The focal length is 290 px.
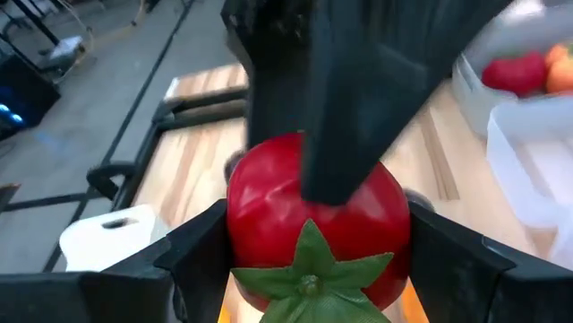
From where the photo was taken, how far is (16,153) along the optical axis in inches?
104.16

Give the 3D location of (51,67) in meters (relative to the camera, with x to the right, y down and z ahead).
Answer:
(-2.848, -1.167, 3.437)

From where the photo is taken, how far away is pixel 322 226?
2.97 inches

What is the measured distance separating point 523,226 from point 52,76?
14.835 ft

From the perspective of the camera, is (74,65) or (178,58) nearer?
(178,58)

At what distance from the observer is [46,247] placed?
5.777ft

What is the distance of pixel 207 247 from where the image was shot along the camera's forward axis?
7.5cm

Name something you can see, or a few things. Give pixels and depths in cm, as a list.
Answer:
- grey basket [466, 90]: 37.4 cm
- tomato [268, 206]: 7.7 cm

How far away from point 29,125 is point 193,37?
6.133ft

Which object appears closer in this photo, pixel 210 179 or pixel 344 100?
pixel 344 100

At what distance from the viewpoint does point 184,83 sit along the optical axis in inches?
27.33

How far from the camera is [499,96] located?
321 millimetres

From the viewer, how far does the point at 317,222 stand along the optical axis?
2.97 inches

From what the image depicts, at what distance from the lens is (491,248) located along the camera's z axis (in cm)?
6.7

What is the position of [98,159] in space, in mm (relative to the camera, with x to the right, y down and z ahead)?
(-1448, -46, 2190)

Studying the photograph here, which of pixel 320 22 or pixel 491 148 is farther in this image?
pixel 491 148

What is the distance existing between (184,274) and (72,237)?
1.339 ft

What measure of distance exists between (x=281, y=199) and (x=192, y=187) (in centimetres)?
42.8
